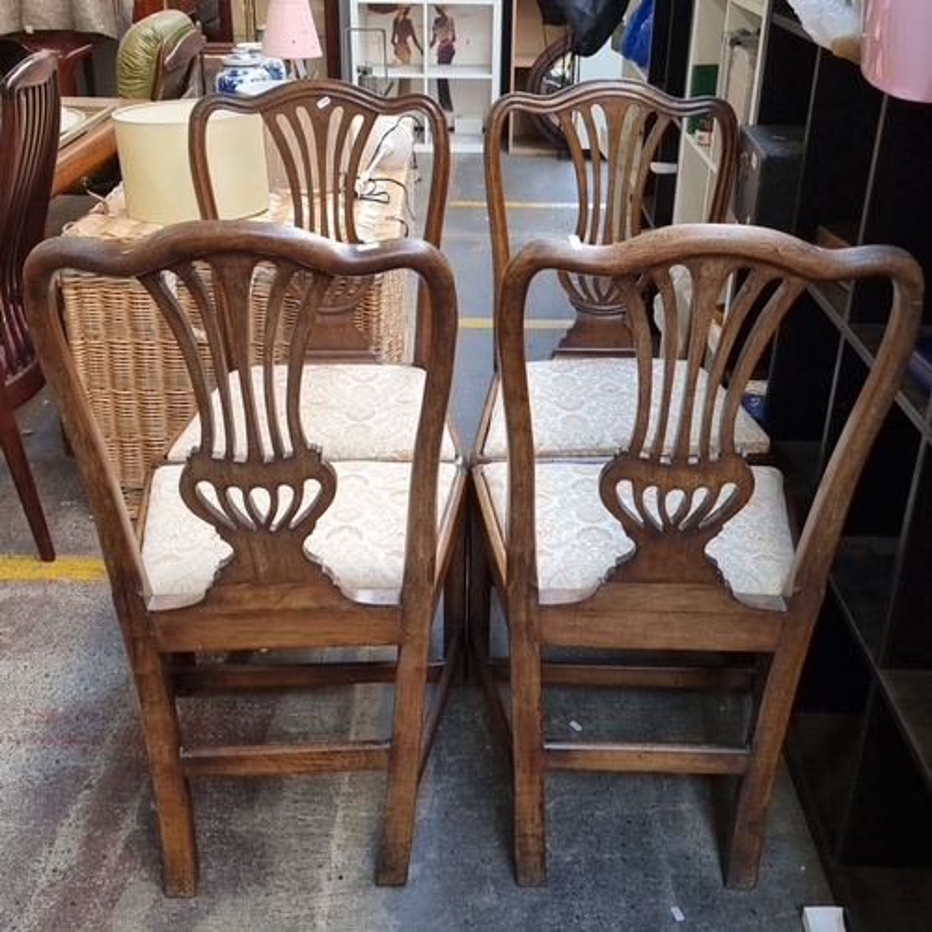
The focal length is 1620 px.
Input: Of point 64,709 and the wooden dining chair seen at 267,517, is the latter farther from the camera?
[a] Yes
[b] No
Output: [b] No
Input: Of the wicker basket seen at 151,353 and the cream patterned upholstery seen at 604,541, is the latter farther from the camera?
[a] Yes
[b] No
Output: [b] No
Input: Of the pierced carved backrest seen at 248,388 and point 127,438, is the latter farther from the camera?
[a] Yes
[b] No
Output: [a] Yes
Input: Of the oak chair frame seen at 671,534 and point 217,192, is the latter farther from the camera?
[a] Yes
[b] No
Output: [a] Yes
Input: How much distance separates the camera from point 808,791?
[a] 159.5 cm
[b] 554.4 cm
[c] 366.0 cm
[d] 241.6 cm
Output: [d] 241.6 cm
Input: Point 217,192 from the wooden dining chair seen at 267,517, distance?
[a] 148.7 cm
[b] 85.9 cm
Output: [b] 85.9 cm
